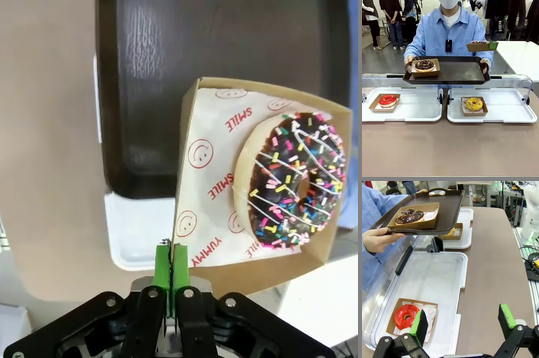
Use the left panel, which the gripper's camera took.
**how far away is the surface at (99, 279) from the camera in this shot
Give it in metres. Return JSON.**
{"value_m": 0.588}

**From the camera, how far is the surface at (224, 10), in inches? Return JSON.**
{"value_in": 16.7}

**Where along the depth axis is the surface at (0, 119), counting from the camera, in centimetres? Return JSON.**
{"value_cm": 42.7}

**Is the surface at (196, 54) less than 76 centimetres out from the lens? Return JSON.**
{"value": true}

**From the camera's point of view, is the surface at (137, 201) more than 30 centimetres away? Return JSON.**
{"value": true}

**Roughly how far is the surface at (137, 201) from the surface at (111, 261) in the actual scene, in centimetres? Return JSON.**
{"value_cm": 16.4}

